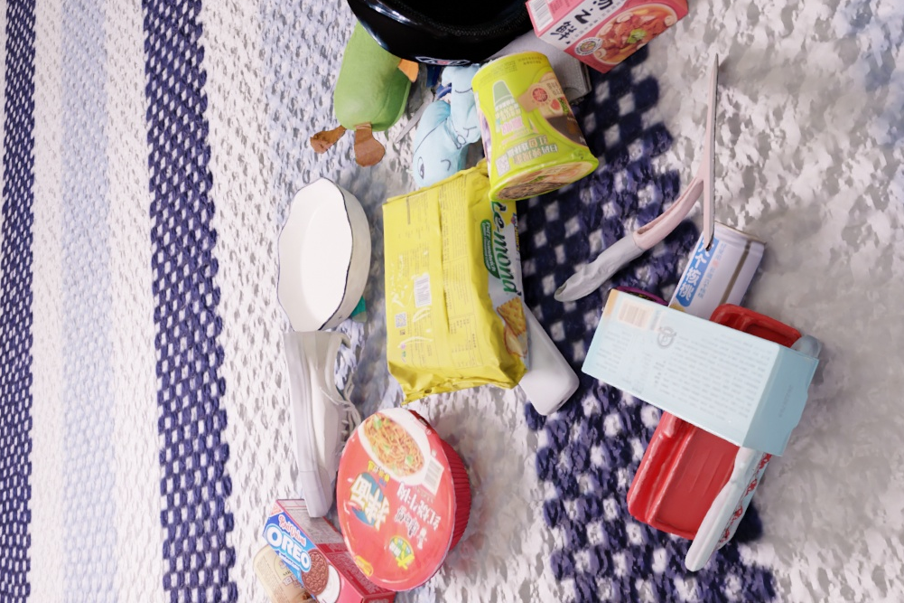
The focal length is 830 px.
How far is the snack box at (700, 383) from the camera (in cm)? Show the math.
Edges: (594, 332), (803, 411)
True size: about 17.0 cm
Size in the image = sqrt((803 - 594)^2 + (411 - 332)^2) = 223 px
Distance = focal length * true size / size in the image = 830 * 17.0 / 223 = 63.3 cm
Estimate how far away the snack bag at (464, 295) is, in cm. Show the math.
Edges: (481, 161), (503, 387)
True size: about 24.1 cm
Size in the image = sqrt((503 - 481)^2 + (387 - 161)^2) = 227 px
Distance = focal length * true size / size in the image = 830 * 24.1 / 227 = 88.1 cm
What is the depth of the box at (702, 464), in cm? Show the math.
Edges: (798, 331), (687, 567)
True size: about 20.5 cm
Size in the image = sqrt((798 - 687)^2 + (567 - 331)^2) = 261 px
Distance = focal length * true size / size in the image = 830 * 20.5 / 261 = 65.2 cm
